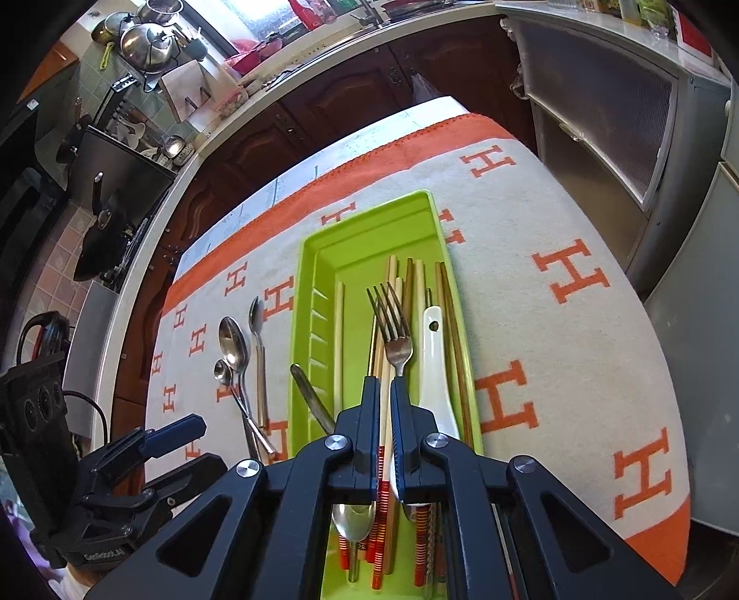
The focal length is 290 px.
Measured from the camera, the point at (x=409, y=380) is 19 cm away.
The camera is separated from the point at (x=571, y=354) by 15 cm.
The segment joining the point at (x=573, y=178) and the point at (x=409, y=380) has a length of 85 cm.
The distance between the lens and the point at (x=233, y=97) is 79 cm.
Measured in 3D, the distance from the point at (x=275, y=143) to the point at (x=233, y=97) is 43 cm.
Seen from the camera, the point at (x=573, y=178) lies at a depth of 64 cm.
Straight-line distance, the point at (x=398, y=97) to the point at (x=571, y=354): 87 cm.
